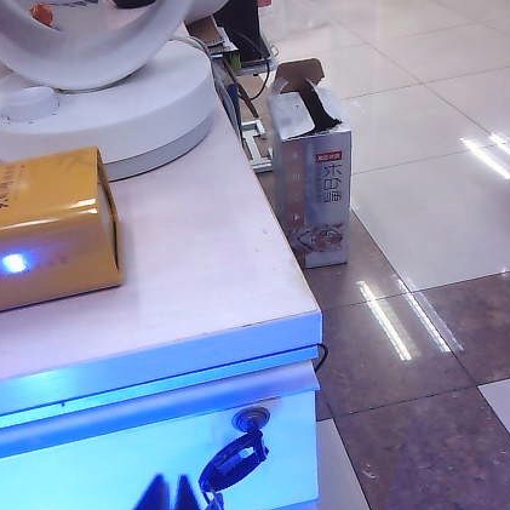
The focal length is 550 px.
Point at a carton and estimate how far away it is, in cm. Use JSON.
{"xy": [313, 132], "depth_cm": 126.7}
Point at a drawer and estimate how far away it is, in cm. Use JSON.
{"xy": [53, 502], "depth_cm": 35.0}
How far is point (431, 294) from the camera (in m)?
1.37
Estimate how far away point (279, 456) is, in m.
0.36
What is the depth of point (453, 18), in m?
2.92
